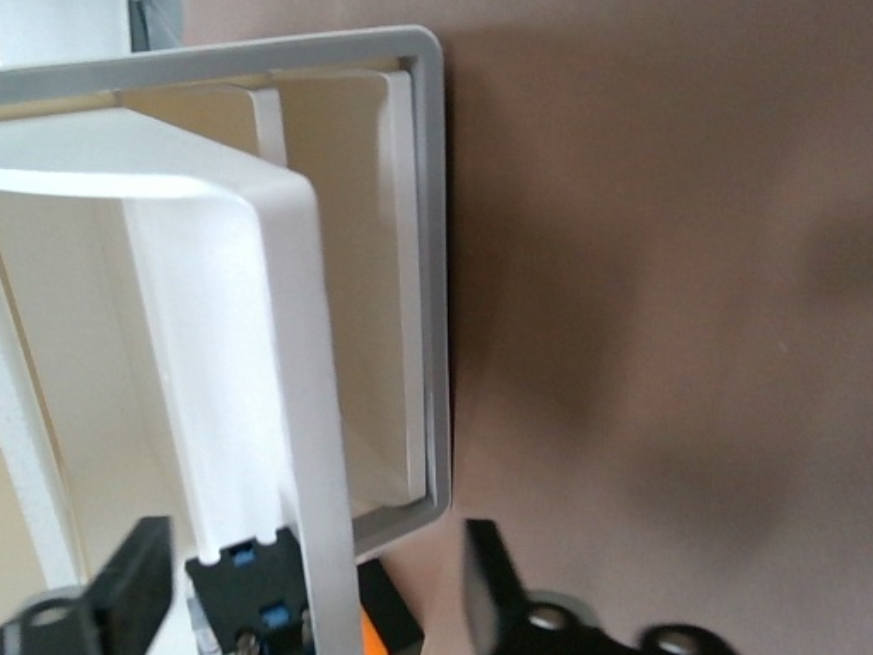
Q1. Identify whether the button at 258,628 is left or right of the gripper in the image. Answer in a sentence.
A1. To grasp the button at 258,628, the jaws have to slide left.

